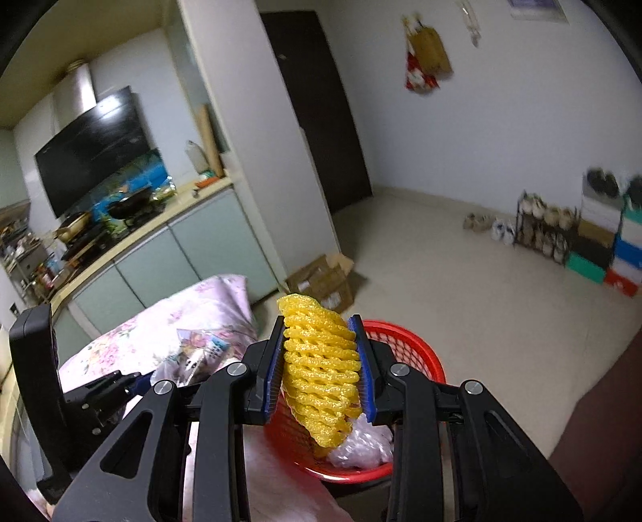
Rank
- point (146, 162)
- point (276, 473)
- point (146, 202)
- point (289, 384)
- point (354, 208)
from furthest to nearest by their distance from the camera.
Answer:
point (354, 208), point (146, 162), point (146, 202), point (276, 473), point (289, 384)

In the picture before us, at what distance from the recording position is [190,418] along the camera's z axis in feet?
0.202

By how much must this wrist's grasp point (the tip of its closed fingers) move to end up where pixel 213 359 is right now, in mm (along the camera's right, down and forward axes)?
(-82, 37, 39)

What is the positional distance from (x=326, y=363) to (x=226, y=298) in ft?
1.366

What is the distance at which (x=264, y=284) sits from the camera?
1472 mm

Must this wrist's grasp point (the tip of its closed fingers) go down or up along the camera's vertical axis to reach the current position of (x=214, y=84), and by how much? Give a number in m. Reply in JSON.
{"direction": "up", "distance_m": 0.734}

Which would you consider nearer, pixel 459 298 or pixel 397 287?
pixel 459 298

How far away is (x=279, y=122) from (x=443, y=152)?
4.282ft

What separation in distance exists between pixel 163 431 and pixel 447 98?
1908 millimetres

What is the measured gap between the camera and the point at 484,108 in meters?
1.069

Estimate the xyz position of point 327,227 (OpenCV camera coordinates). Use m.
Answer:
(0.043, -0.178, 1.232)

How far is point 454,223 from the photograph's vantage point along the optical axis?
1591mm

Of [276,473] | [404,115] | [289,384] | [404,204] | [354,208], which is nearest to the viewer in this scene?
[289,384]

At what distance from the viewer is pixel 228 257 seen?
128.4cm

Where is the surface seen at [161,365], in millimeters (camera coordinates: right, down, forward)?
(-131, 85, 162)

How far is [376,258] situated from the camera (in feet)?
5.074

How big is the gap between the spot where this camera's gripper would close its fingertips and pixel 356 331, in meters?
0.029

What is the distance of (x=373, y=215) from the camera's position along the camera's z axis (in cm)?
205.6

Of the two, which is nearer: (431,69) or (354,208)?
(431,69)

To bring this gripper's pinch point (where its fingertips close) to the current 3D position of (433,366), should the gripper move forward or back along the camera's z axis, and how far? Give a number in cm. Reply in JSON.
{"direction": "forward", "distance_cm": 10.3}

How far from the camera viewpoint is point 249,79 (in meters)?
0.771

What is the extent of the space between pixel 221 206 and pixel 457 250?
1.379m

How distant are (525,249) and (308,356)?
5.434ft

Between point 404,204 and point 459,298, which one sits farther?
point 404,204

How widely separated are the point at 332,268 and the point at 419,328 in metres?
0.501

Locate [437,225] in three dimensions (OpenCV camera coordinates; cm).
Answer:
(86.8, -28.1, 165.1)

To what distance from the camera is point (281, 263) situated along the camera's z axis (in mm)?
1168
